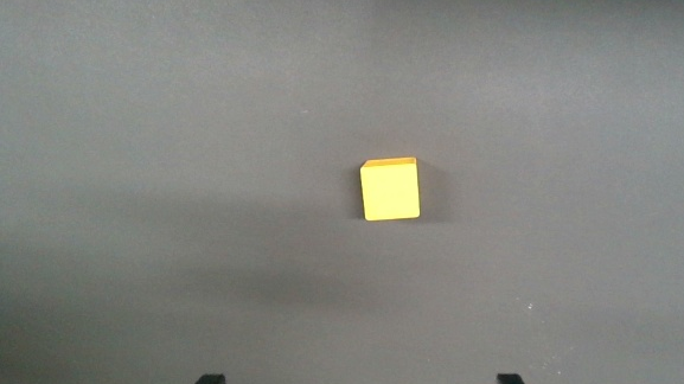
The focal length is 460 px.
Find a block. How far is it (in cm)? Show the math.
Location: (388, 179)
Opposite edges: (387, 158), (392, 219)
Span in pixels = √((392 − 387)² + (219 − 158)²) = 61 px
Actual span ≈ 5.6 cm
Depth = focal length × actual span / span in pixels = 460 × 5.6 / 61 = 42.2 cm
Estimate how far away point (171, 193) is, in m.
0.482
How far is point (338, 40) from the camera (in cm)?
43.4
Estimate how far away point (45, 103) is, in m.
0.466
